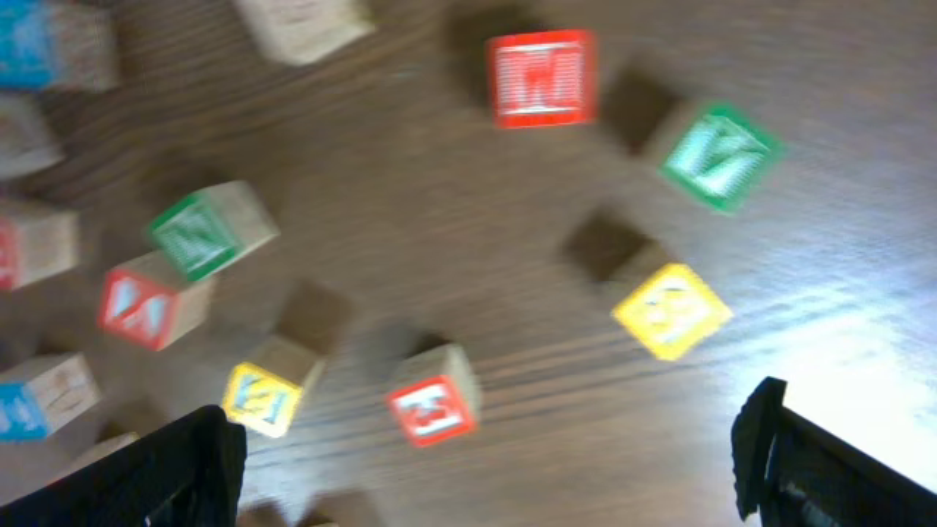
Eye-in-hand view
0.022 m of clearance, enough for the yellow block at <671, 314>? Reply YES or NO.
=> NO
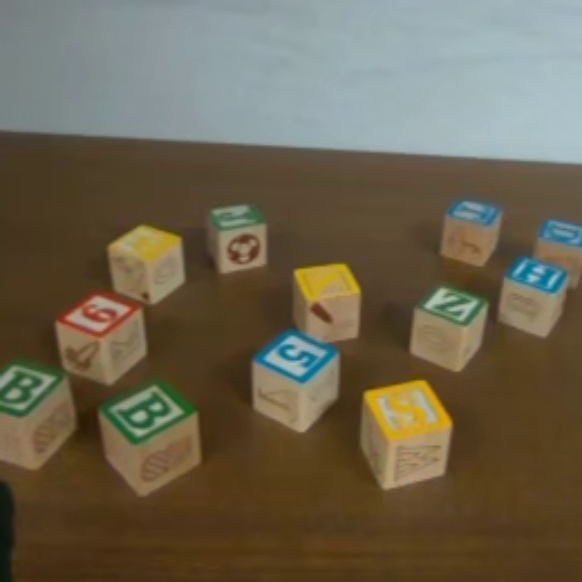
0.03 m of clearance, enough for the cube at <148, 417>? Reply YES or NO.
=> NO
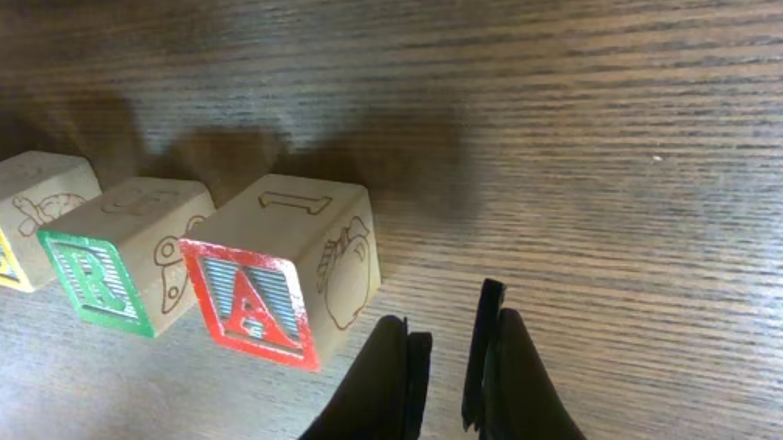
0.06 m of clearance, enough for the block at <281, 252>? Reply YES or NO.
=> YES
